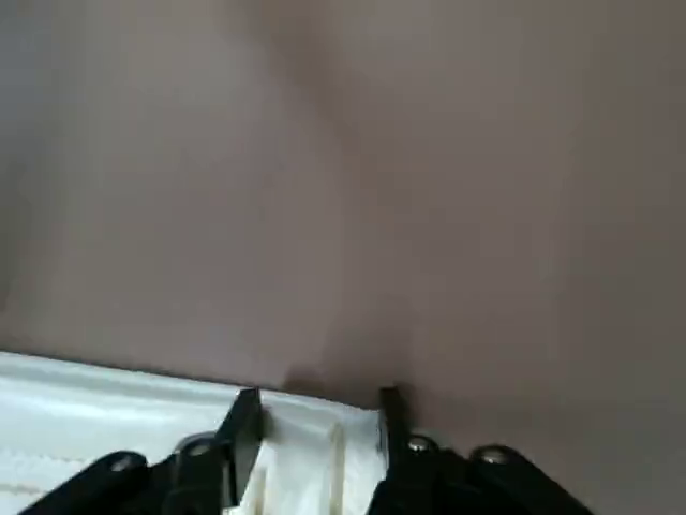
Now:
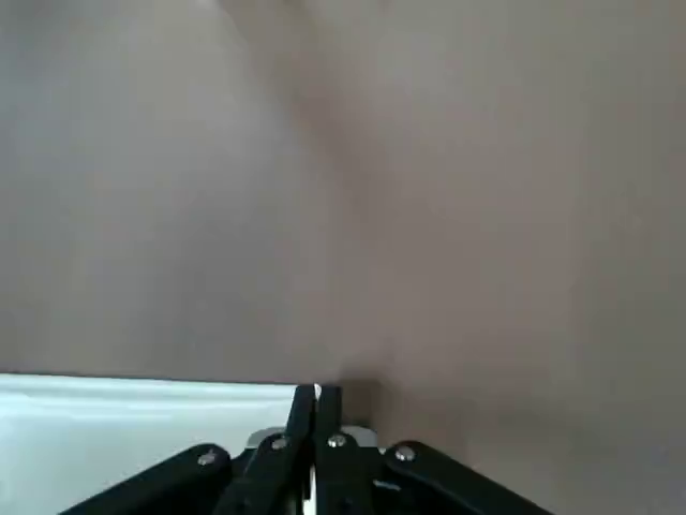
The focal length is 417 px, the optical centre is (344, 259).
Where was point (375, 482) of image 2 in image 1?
on the gripper
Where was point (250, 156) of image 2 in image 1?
[238, 113]
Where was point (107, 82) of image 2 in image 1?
[84, 36]
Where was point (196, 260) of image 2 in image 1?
[184, 223]
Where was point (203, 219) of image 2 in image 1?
[190, 180]
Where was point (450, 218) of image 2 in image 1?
[448, 175]
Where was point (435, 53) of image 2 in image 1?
out of view
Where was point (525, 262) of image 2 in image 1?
[526, 219]
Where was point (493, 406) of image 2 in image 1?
[491, 367]
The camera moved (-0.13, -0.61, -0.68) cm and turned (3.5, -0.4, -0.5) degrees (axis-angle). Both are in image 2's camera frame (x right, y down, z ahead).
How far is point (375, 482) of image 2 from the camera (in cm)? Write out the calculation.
Match in image 1: it moves with the camera, so can't triangulate
Depth ~ 9.7 cm
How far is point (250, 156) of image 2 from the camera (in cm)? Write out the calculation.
Match in image 1: (238, 113)
Lens distortion: small
Corrected for the turn = (238, 113) rotated by (-3.5, 0.4, 0.5) degrees = (244, 140)
Shift in y = 140 - 156 = -16 px
Pixels from centre = 140 - 259 = -119 px
Depth = (focal length * move down - pixels from centre * move ahead) / shift = (417 * (-0.61) - (-119) * (-0.68)) / (-16) = (-254.37 - 80.92) / (-16) = -335.29 / (-16) = 21.0 cm
